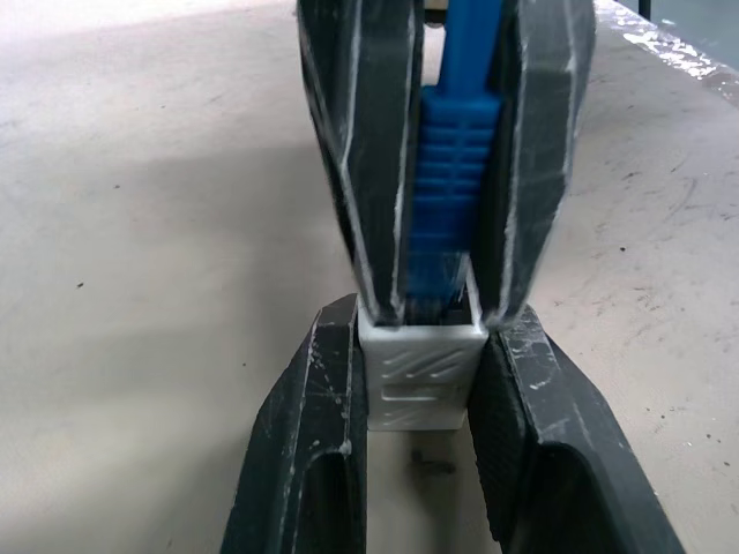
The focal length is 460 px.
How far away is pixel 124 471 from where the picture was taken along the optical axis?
0.087 m

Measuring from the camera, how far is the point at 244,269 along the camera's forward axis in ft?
0.397

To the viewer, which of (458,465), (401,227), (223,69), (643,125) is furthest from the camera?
(223,69)

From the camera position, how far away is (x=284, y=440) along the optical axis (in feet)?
0.198

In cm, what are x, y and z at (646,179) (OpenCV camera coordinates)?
(8.6, -3.1, 14.0)

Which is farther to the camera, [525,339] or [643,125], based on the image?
[643,125]

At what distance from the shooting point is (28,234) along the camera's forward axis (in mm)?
137

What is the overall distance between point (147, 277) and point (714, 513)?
0.439 feet

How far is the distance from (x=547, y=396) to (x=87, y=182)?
0.160 m

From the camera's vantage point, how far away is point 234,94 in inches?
7.70

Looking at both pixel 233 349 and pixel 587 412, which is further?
pixel 233 349

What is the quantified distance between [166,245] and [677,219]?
0.478ft

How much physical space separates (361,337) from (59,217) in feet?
0.404

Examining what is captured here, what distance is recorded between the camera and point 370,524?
82mm

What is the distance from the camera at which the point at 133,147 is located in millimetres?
170

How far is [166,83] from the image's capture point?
0.205 meters

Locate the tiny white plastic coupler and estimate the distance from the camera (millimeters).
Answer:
(420, 367), 76 millimeters

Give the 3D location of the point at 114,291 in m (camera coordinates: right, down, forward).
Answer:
(-0.067, 0.003, 0.119)
